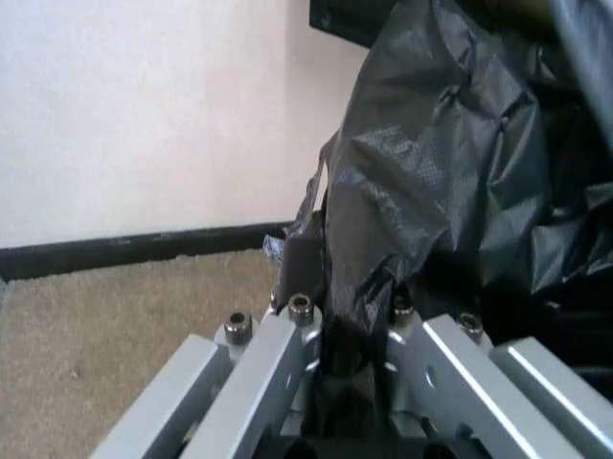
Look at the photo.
Compute the depth of point x=237, y=283 in camera coordinates. Measure in millimeters. Reply in plain English. Answer: That's 563 mm.
Could you estimate how far point x=121, y=319 is from the camera? Measure in millimeters. Reply in plain English. Answer: It's about 499 mm away.
Give the depth of point x=211, y=156 relative to the camera. Measure in millimeters. Reply in plain English. Answer: 451 mm, roughly.
Checking: how far is point x=127, y=283 from my camera right now? Measure in millimeters. Reply in plain English. Answer: It's about 529 mm away.
Can you tell how far point x=114, y=159 is from the camera? Measure in millimeters. Reply in plain English. Answer: Estimated at 419 mm.
distance camera point x=283, y=338
Measure in millimeters. Reply in plain English. Answer: I'd say 79 mm.
Not the pixel distance, the real one: how far is point x=121, y=319 from point x=283, y=338? Measure in millimeters. Reply in plain English. Answer: ~523 mm
How far does point x=29, y=88 lie from the point of view of this shot? Measure in millimeters. Reply in plain English. Answer: Its depth is about 338 mm.
